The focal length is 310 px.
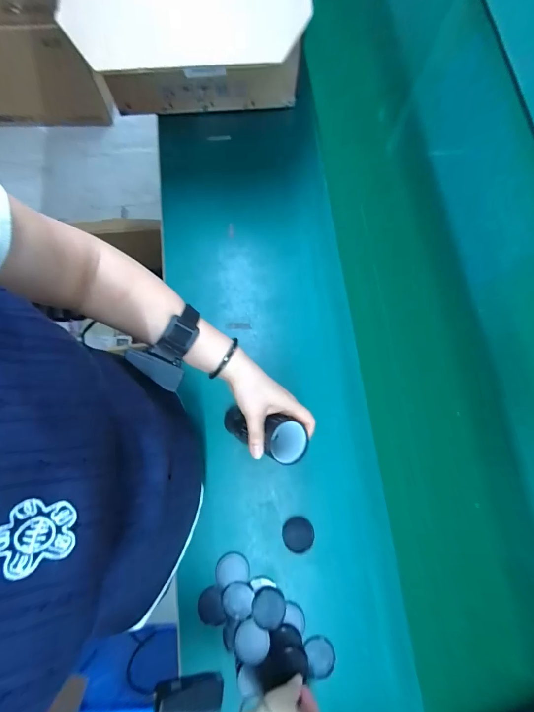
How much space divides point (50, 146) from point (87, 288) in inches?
73.18

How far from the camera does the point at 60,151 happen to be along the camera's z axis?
158.5cm

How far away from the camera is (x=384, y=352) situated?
711mm

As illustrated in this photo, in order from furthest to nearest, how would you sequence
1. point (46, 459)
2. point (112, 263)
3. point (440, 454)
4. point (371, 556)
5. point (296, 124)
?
1. point (296, 124)
2. point (440, 454)
3. point (371, 556)
4. point (112, 263)
5. point (46, 459)

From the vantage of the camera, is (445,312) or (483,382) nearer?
(483,382)

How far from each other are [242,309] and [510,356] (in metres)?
0.533

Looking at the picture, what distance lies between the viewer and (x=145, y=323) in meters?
0.346

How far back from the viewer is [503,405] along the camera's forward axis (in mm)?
605

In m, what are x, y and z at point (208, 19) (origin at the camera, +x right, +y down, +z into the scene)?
(-0.105, -0.605, 0.564)

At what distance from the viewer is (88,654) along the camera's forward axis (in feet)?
1.125

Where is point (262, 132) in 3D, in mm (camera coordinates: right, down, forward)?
(-11, -503, 704)

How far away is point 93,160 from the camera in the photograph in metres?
1.599

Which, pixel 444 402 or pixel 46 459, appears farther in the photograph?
pixel 444 402

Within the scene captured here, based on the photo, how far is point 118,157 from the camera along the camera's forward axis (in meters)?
1.596

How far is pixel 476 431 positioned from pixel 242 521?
1.556 feet

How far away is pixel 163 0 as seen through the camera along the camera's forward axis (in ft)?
1.713

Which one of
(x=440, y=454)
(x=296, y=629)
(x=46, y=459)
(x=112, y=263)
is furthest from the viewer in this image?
(x=440, y=454)

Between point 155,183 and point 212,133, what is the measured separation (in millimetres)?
1123

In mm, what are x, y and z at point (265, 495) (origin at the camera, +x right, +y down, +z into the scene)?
(-3, 234, 525)

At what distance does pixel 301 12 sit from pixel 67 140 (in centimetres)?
152.1

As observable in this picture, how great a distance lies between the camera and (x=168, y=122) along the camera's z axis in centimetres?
69.0

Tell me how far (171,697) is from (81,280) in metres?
0.428
